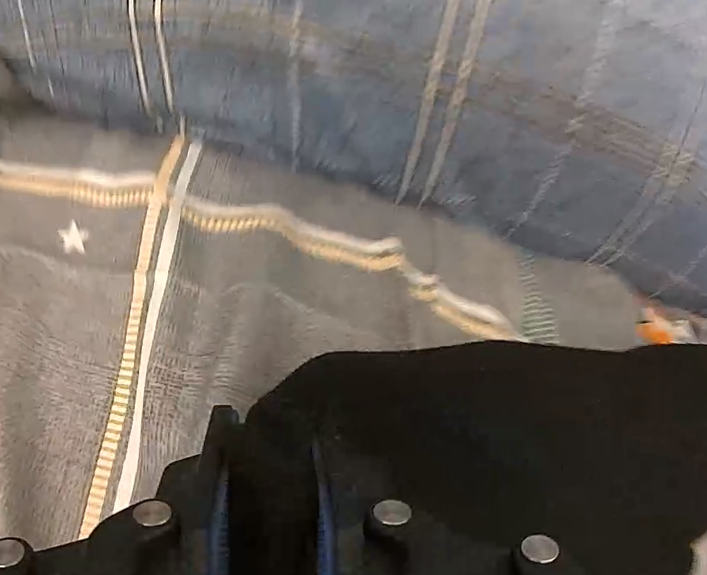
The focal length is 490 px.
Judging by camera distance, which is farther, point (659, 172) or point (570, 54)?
point (659, 172)

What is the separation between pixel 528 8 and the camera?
0.208 meters

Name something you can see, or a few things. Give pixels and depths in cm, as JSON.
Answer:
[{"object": "grey patterned bedspread", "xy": [19, 291], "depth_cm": 17.2}]

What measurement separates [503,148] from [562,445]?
0.171 metres

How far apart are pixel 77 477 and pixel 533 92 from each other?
0.919 ft

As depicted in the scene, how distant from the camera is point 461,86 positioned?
23.8 cm

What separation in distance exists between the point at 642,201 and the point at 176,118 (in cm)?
30.0

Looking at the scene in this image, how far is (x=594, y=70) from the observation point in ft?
0.743

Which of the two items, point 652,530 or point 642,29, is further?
point 642,29

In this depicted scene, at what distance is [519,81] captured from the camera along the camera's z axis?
23.4 centimetres

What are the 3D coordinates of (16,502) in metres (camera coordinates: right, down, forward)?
(-0.117, 0.078, 0.130)

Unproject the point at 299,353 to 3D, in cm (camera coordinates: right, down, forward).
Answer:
(-2.2, 2.7, 20.0)

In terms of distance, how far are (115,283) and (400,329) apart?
12.9 centimetres

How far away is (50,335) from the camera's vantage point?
16.8cm

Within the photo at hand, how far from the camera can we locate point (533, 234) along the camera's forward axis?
311 millimetres

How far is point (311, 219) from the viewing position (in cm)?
24.4

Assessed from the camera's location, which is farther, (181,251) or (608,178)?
(608,178)

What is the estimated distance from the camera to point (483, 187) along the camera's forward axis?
11.24 inches
